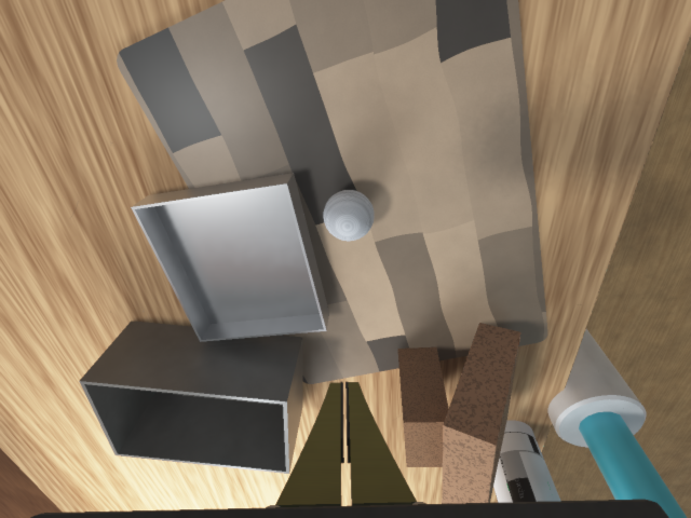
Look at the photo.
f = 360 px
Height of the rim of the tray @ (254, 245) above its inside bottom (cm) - 2.4 cm
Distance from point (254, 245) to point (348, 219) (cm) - 10.5 cm
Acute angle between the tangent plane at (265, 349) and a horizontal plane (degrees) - 90°
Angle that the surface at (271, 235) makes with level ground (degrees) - 0°
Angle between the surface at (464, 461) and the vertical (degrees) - 64°
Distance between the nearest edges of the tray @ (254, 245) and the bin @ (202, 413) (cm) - 0.6 cm
